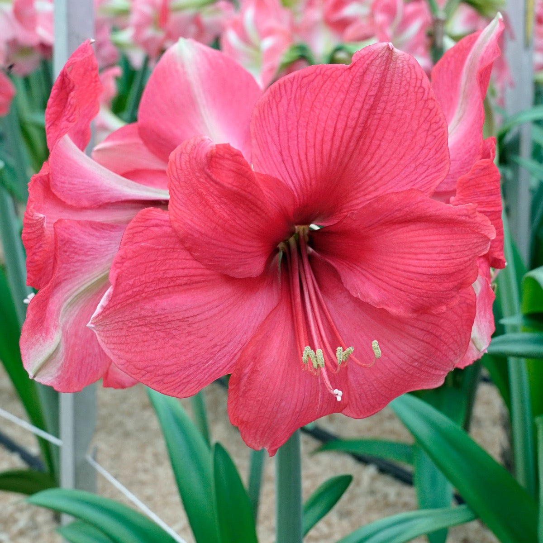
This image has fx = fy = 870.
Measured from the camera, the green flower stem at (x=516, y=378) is 536mm away.
